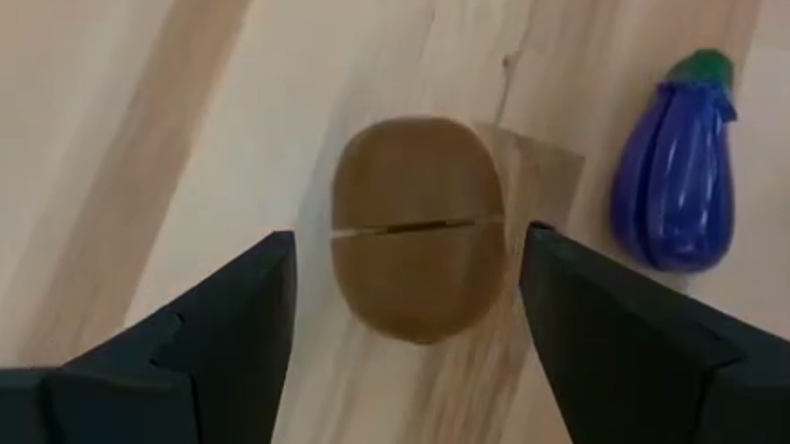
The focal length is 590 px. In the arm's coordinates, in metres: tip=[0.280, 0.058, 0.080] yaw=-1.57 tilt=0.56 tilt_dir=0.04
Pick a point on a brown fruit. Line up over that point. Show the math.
Brown fruit: at (419, 228)
Where the gripper would land: (392, 261)
Gap right in the picture ≈ 0.008 m
Gap up in the picture ≈ 0.009 m
Picture right, in the arm's axes = (cos(yaw), sin(yaw)) = (cos(-1.57), sin(-1.57)) = (0.001, -1.000)
Picture up, in the arm's axes = (-sin(yaw), cos(yaw)) = (1.000, 0.001)
Move = gap right × picture right + gap up × picture up = 0.008 × (0.001, -1.000) + 0.009 × (1.000, 0.001) = (0.009, -0.008) m
Goal = tip + move = (0.280, 0.058) + (0.009, -0.008) = (0.289, 0.050) m
Distance to move = √(0.009² + (-0.008)²) = 0.012 m
Lined up before the move (within 0.02 m)? 0.012 < 0.02, so yes
